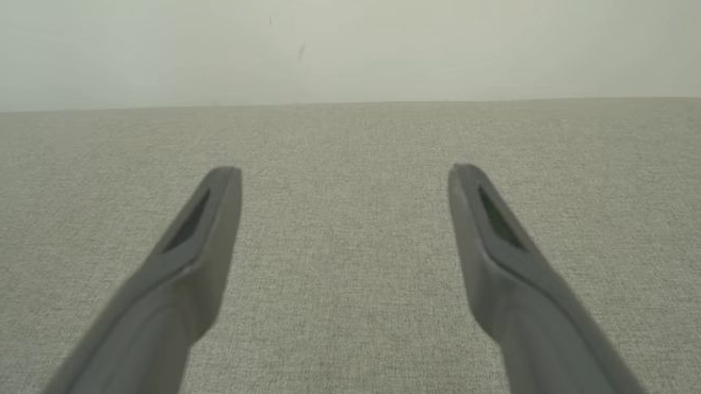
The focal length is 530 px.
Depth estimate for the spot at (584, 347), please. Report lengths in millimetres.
70mm.
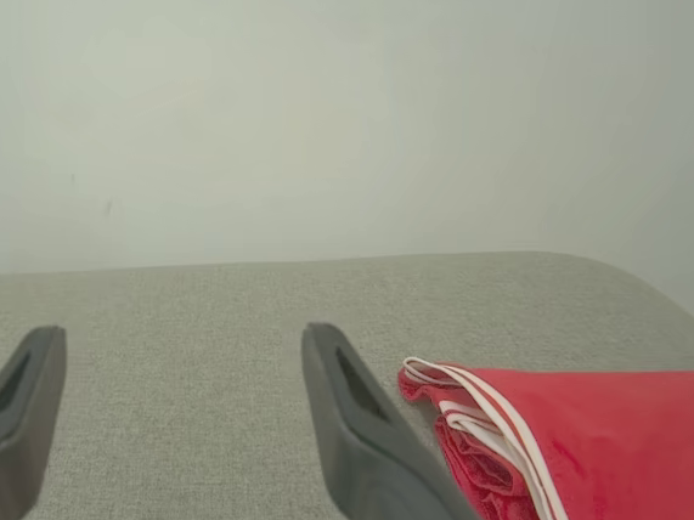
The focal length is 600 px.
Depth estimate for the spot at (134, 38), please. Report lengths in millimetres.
516mm.
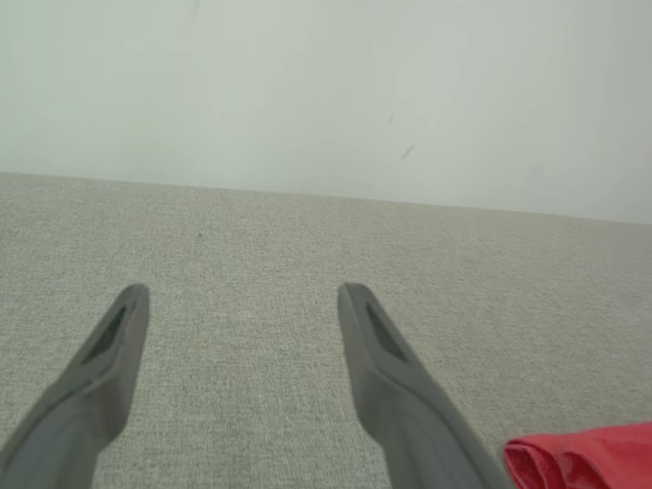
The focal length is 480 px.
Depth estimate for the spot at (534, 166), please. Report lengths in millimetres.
637mm.
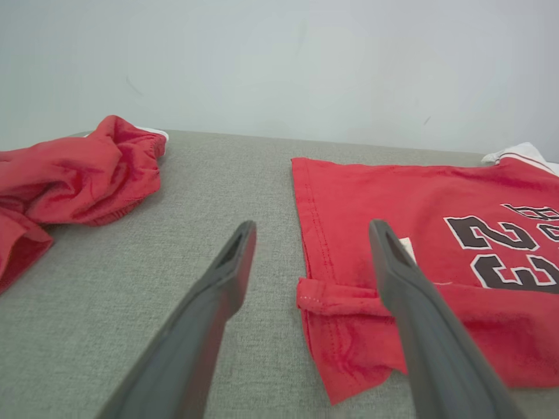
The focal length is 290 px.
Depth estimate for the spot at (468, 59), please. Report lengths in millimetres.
460mm.
